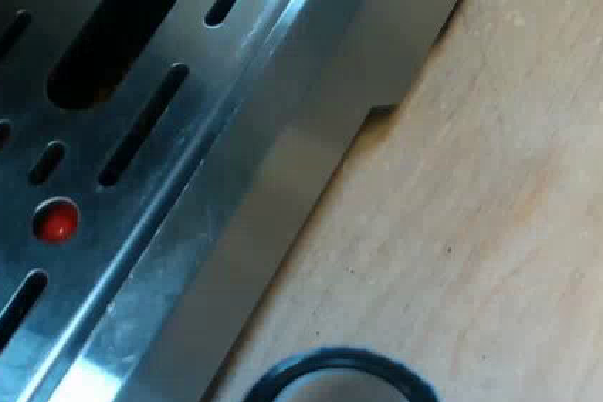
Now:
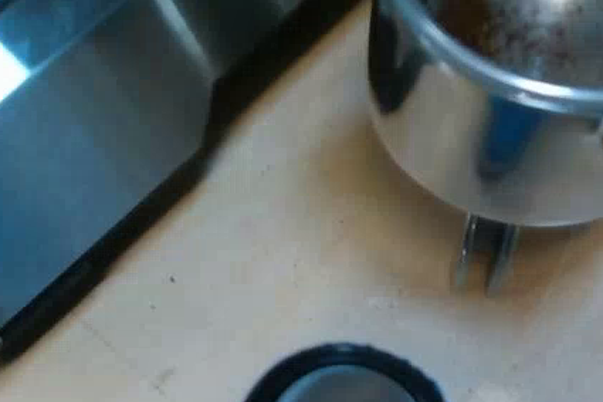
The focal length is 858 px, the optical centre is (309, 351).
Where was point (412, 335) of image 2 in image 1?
out of view
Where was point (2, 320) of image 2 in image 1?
out of view
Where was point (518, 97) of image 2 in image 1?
out of view
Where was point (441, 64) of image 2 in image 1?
out of view
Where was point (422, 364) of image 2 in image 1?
out of view
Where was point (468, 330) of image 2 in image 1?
out of view
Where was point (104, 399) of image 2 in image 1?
out of view
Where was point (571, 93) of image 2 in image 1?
out of view
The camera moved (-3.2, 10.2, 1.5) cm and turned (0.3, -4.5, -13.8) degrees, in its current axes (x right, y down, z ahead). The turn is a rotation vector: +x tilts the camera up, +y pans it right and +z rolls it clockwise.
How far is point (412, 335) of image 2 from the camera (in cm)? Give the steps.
Same point in image 1: out of view, so can't triangulate
Depth by eye: about 17.6 cm
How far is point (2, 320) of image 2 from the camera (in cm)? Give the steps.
Same point in image 1: out of view, so can't triangulate
Depth by eye: about 16.4 cm
